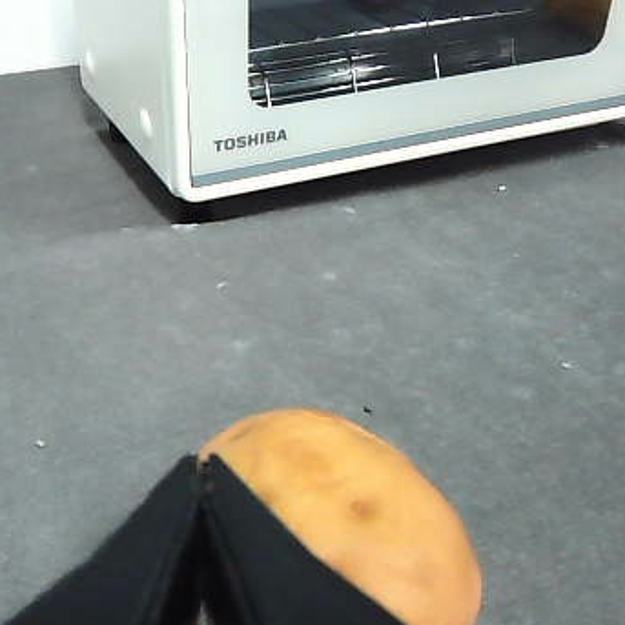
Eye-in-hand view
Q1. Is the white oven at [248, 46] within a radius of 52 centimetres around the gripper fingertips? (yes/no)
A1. yes

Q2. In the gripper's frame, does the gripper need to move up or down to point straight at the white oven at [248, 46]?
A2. up

